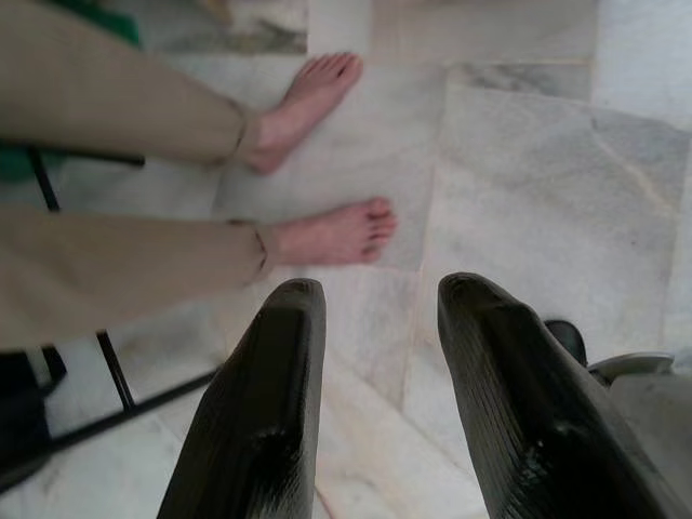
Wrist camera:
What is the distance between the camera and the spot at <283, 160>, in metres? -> Estimated at 0.741 metres.
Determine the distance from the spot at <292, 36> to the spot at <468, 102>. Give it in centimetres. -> I'd say 32.8 centimetres.
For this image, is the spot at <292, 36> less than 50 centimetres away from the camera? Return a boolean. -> false
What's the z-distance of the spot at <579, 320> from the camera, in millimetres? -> 607 millimetres from the camera.
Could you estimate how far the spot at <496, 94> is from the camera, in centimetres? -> Looks like 65.3 centimetres.
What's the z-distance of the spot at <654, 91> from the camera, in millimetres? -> The depth is 599 millimetres.
